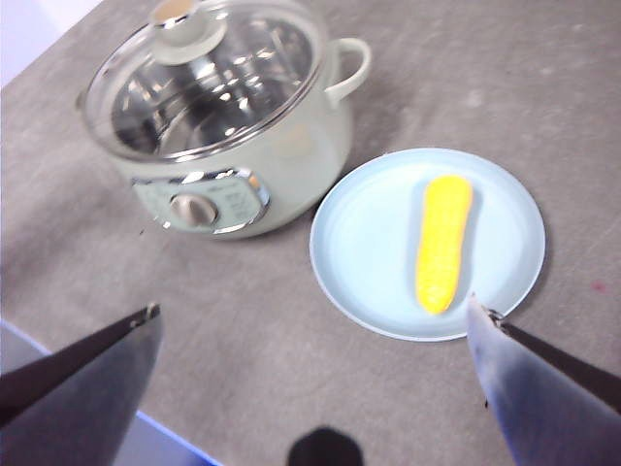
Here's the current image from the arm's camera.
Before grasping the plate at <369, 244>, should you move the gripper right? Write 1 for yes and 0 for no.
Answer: 1
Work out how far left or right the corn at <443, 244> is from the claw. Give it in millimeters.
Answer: The TCP must translate sideways to align with the corn at <443, 244>, by 105 millimeters to the right.
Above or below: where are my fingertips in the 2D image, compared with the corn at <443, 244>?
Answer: In the 2D image, the fingertips are below the corn at <443, 244>.
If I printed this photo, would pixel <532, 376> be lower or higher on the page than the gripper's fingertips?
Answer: Pixel <532, 376> is lower in the photo.
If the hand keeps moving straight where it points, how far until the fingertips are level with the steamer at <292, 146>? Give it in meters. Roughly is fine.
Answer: Projected onto the approach axis, the distance from the fingertips to the steamer at <292, 146> comes to 0.26 meters.
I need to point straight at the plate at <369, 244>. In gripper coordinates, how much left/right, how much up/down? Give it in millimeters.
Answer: The sideways and vertical offset from the gripper's axis to the plate at <369, 244> is 49 millimeters to the right and 90 millimeters down.
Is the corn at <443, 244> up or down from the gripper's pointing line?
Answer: To aim directly at the corn at <443, 244>, the end effector must shift, in its own frame, down.
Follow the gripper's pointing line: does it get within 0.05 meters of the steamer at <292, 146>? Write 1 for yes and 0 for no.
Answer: 1
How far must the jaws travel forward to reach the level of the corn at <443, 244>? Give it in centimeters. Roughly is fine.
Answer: The forward distance from the fingertips along the approach axis to the corn at <443, 244> is 22 centimeters.
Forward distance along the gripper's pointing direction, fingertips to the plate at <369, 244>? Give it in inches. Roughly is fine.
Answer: The fingertips would come level with the plate at <369, 244> after a forward move of 11 inches.
